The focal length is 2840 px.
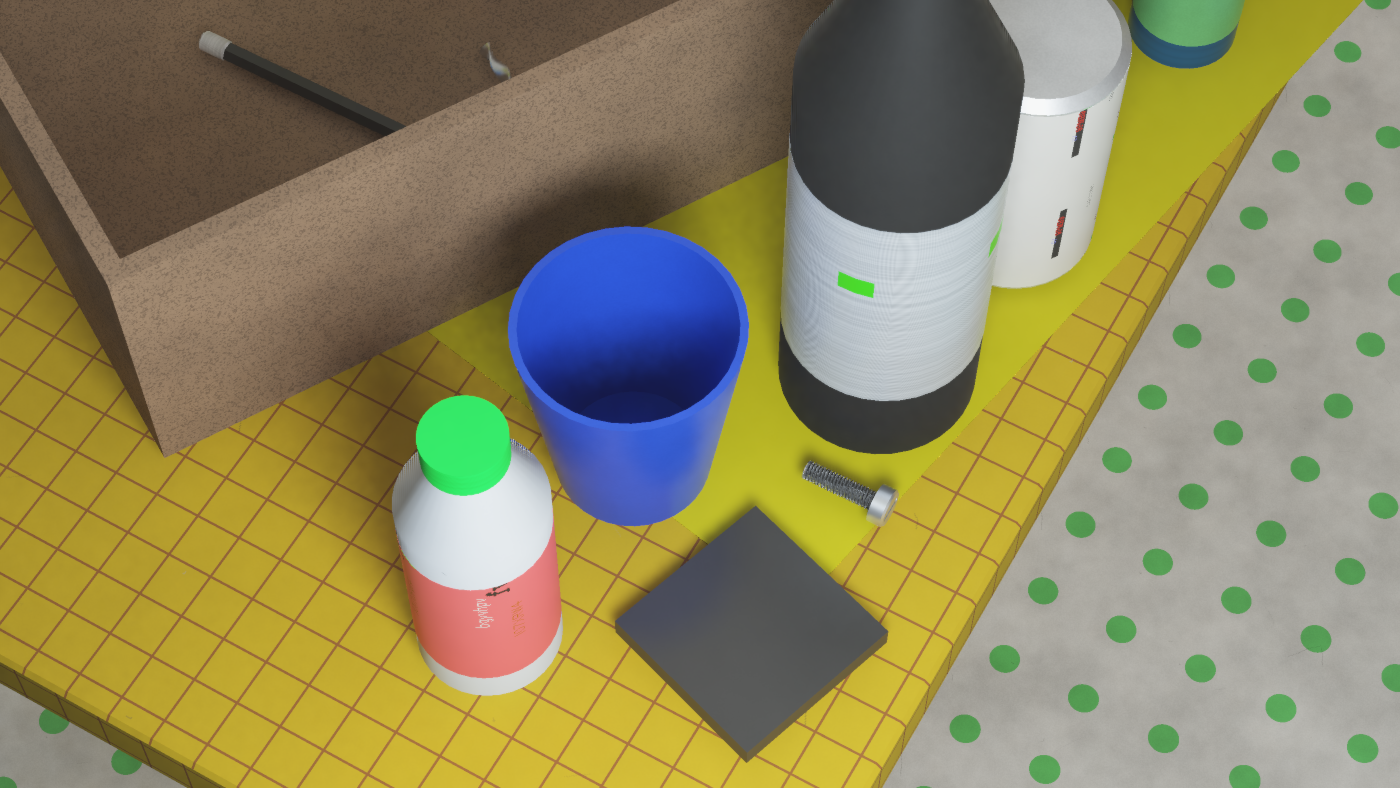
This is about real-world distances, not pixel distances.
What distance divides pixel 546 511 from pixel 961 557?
0.182 m

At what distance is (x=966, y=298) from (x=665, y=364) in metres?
0.129

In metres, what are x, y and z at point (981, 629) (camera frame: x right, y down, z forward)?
(0.182, 0.152, 1.835)

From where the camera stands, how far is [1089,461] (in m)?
1.898

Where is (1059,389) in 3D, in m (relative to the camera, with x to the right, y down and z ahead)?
(0.138, -0.002, 1.086)

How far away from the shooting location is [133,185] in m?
1.129

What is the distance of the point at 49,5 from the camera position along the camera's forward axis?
1.174m

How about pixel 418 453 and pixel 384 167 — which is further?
pixel 384 167

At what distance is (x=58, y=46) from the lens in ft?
3.818

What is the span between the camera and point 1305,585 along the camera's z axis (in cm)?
185.2

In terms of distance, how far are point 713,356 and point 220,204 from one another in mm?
224

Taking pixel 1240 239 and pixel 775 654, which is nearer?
pixel 775 654

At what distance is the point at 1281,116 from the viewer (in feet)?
6.703

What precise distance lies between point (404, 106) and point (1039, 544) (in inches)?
32.45

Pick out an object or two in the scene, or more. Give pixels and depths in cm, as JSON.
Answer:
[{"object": "bolt", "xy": [855, 492], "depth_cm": 105.1}, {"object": "bottle", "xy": [478, 550], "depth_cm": 93.1}]

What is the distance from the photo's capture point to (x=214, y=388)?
105.0cm

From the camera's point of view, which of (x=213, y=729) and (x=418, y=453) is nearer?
(x=418, y=453)

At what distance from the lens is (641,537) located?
105.3 cm
